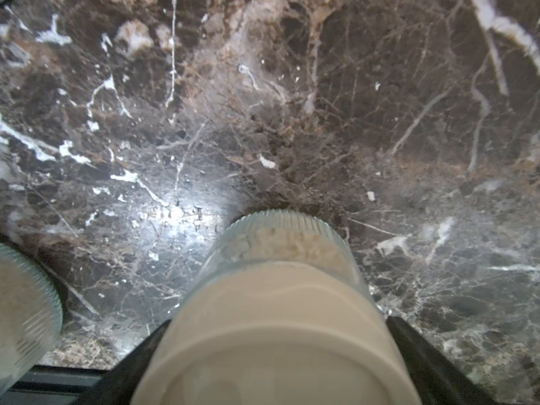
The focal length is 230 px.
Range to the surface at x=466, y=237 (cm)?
12.0 cm
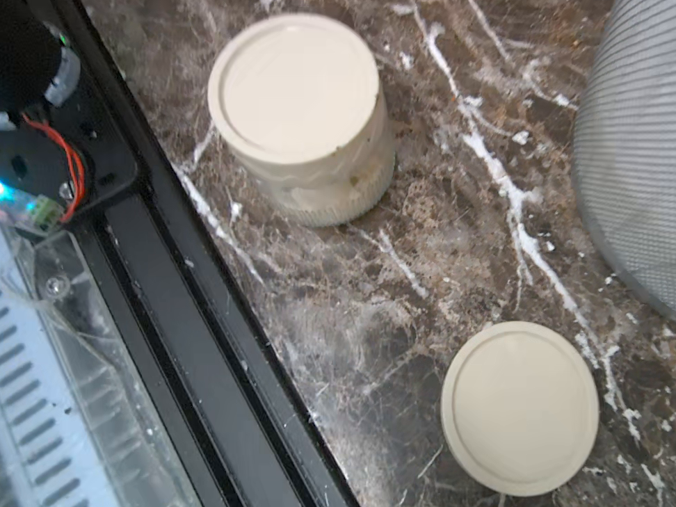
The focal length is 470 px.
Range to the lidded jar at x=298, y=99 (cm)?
23.0 cm
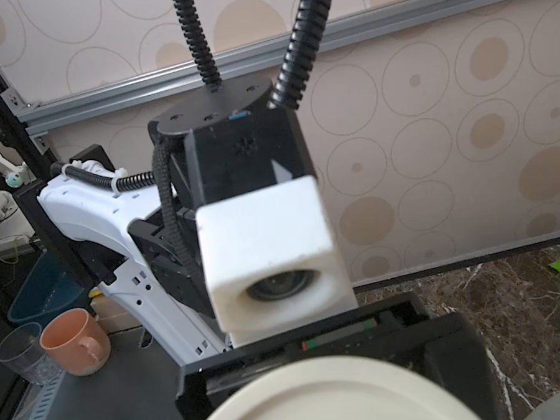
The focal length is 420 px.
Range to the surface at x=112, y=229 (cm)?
35.6 cm
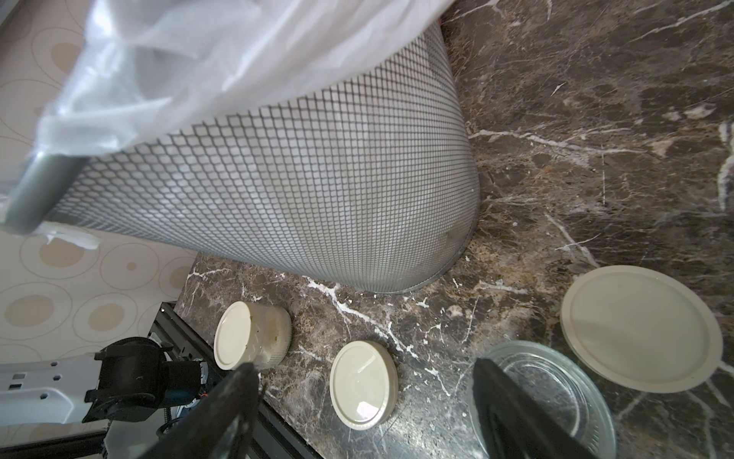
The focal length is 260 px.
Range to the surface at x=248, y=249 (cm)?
14.5 cm
